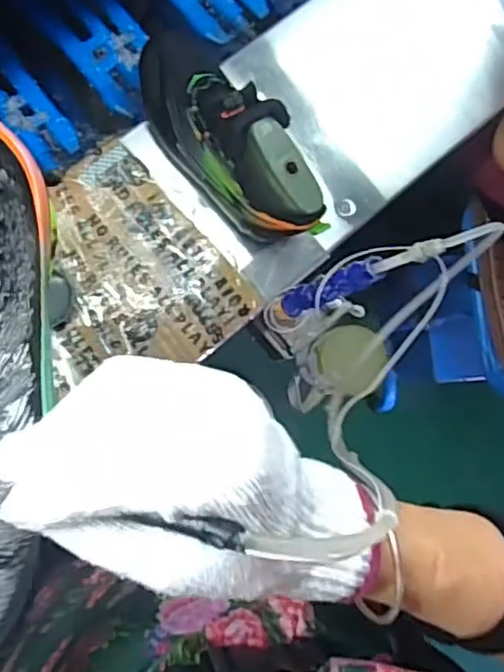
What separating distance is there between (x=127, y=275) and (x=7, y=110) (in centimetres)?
23.2

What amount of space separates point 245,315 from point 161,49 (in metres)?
0.29

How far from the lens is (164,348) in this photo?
65.0 centimetres

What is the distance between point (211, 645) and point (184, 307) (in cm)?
33.3

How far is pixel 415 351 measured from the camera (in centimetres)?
133.4

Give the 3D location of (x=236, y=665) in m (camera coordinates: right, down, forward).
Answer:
(-0.012, 0.177, 0.381)

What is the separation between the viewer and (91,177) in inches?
25.23

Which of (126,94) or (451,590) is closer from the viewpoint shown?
(451,590)

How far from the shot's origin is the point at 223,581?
261 millimetres

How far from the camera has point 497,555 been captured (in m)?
0.34

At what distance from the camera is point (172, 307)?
0.65m

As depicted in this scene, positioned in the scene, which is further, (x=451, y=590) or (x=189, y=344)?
(x=189, y=344)

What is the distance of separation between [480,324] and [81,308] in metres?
0.62

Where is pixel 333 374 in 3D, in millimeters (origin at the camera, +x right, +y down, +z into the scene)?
(84, 35, 718)

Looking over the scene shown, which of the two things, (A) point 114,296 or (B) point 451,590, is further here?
(A) point 114,296

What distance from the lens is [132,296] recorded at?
64.6 centimetres

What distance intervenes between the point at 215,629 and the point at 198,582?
0.17m

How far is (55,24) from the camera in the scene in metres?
0.67

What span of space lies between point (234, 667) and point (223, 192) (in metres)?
0.41

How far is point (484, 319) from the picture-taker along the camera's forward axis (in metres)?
0.98

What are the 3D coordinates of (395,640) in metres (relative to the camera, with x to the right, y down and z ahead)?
(0.086, 0.187, 0.445)
